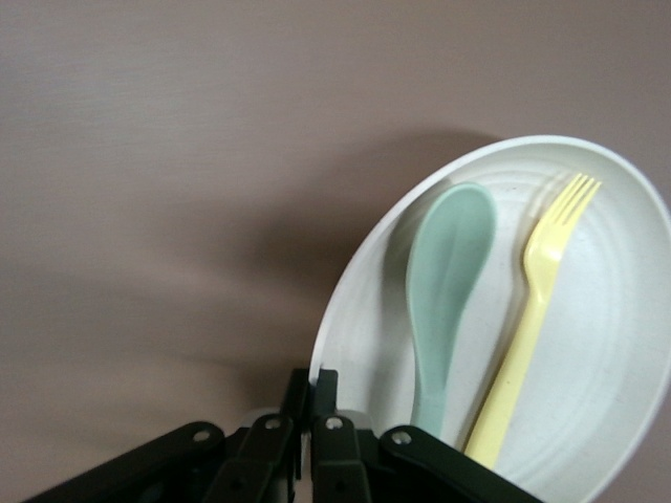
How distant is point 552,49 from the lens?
18.4 cm

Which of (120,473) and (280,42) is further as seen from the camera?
(280,42)

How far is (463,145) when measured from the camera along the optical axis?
0.607ft

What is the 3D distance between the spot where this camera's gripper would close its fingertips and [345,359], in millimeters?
24

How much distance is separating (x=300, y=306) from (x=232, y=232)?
45 millimetres

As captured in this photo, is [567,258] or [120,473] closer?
[120,473]

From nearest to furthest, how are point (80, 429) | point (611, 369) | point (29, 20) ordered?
point (29, 20) < point (80, 429) < point (611, 369)

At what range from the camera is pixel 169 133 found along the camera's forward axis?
0.533ft

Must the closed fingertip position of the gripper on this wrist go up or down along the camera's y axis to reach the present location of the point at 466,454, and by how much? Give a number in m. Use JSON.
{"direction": "down", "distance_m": 0.033}

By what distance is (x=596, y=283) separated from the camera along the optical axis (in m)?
0.199

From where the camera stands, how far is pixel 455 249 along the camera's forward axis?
0.165 m

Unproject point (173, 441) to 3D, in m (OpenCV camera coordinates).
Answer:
(-0.045, 0.051, 0.110)

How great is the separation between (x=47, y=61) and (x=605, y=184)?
0.232 metres

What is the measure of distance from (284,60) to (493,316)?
0.147 metres

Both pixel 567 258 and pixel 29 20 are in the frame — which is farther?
pixel 567 258

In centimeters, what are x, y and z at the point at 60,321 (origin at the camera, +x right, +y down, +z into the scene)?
(-11.6, 2.7, 16.8)

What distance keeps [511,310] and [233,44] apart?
0.169m

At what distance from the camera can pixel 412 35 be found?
172 mm

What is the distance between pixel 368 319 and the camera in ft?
0.551

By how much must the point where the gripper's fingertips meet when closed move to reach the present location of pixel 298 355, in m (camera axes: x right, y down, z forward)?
(-0.009, -0.016, 0.025)

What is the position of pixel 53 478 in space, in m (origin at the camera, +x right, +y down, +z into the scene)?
(-0.126, 0.099, 0.179)

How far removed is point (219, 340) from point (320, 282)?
52mm

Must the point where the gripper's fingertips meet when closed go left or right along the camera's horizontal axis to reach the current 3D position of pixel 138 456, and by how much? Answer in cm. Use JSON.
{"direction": "left", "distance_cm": 4.1}

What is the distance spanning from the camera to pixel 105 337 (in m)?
0.172

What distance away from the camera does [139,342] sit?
175 mm

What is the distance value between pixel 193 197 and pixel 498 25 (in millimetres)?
152

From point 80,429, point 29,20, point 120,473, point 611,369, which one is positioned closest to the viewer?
point 120,473
